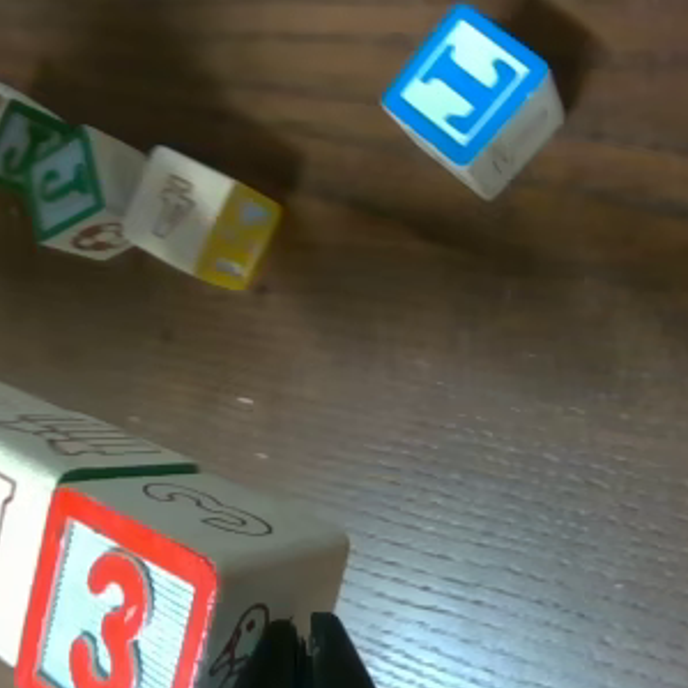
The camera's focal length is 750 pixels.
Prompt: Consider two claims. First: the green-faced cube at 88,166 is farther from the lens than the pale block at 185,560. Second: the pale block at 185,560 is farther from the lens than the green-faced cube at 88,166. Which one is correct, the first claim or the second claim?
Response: the first claim

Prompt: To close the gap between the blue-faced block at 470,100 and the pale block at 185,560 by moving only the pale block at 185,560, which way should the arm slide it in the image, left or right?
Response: right

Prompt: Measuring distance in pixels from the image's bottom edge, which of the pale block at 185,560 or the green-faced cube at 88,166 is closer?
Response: the pale block

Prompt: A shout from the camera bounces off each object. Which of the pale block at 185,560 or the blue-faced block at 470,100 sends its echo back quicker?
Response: the pale block

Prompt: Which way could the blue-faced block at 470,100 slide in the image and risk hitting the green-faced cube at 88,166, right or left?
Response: left

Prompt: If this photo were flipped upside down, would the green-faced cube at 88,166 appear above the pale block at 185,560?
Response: no

